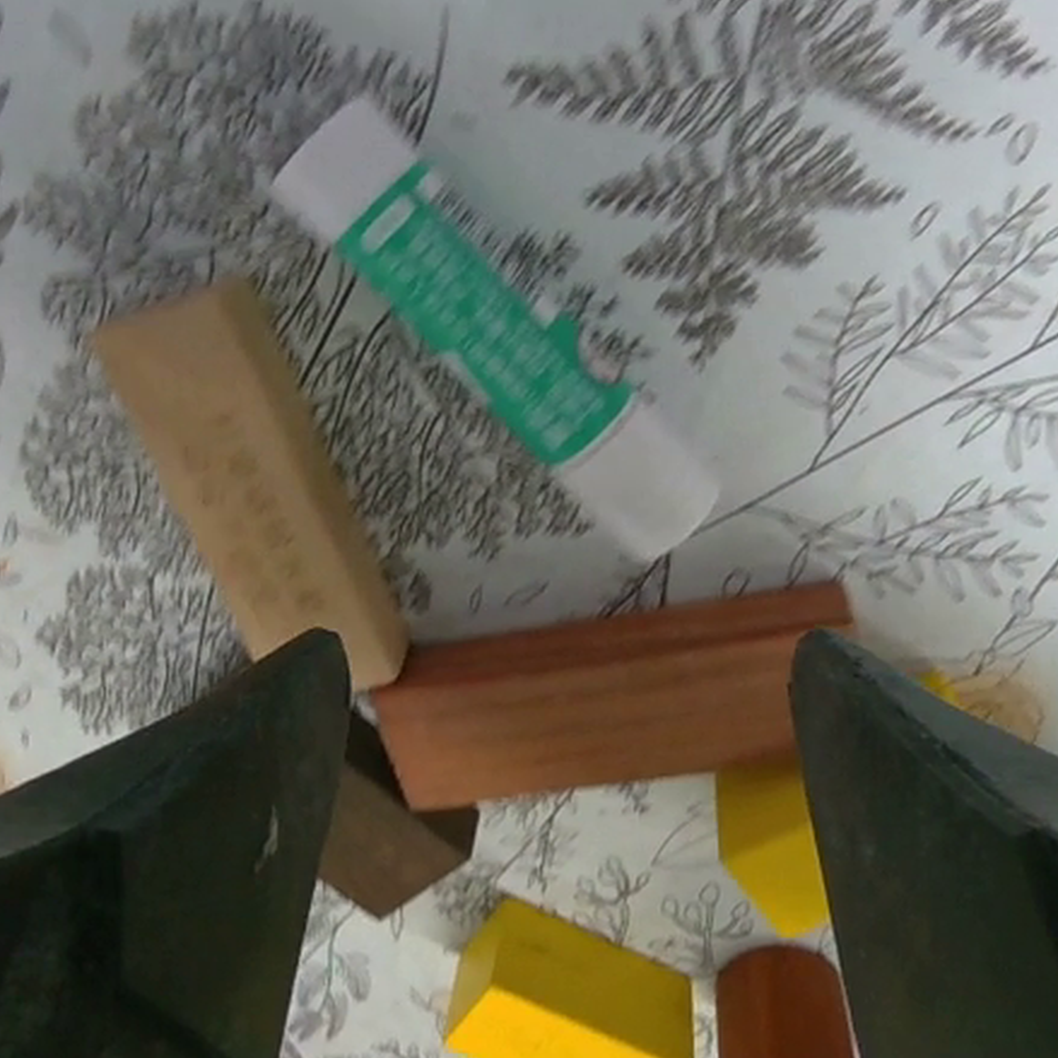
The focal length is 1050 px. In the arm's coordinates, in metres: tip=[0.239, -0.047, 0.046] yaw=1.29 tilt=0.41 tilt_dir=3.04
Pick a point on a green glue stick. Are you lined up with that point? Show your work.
Green glue stick: at (362, 189)
Going straight down, the gripper lands at: (589, 515)
Gap right in the picture ≈ -0.031 m
Gap up in the picture ≈ 0.060 m
Picture right, in the arm's axes = (cos(yaw), sin(yaw)) = (cos(1.29), sin(1.29)) = (0.277, 0.961)
Picture up, in the arm's axes = (-sin(yaw), cos(yaw)) = (-0.961, 0.277)
Move = gap right · picture right + gap up · picture up = -0.031 · (0.277, 0.961) + 0.060 · (-0.961, 0.277) = (-0.066, -0.013) m
New position = tip + move = (0.239, -0.047) + (-0.066, -0.013) = (0.173, -0.060) m
Distance to move = √((-0.066)² + (-0.013)²) = 0.067 m
Lined up (within 0.02 m)? 0.067 ≥ 0.02, so no
